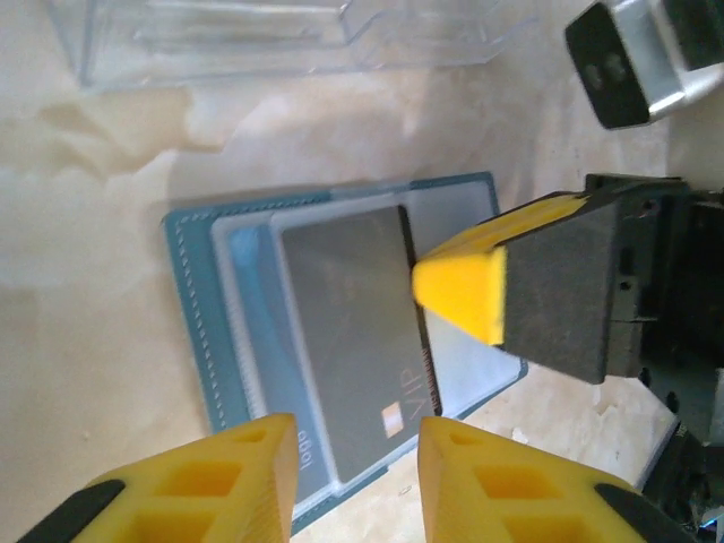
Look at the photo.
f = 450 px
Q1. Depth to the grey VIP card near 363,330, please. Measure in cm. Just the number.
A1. 15.7

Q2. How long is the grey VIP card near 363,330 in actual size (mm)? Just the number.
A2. 85

